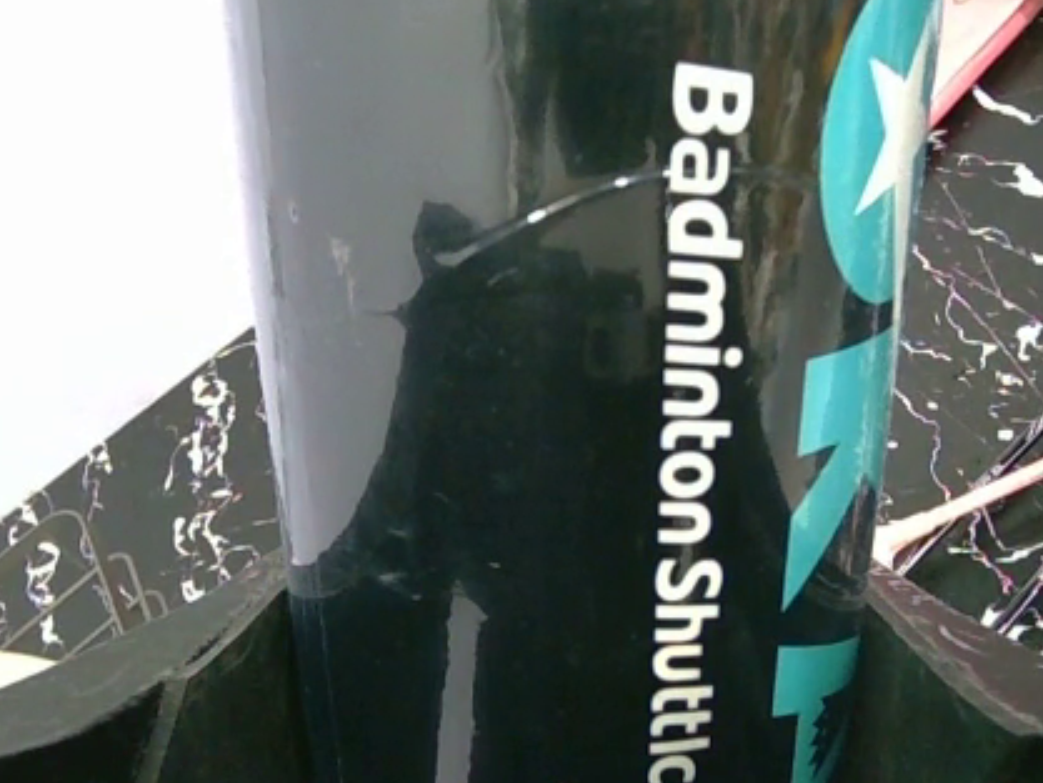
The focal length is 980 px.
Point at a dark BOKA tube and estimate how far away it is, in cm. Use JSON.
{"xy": [586, 76], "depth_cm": 6.8}
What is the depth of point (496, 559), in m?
0.082
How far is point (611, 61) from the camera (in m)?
0.067
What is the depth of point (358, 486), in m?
0.086
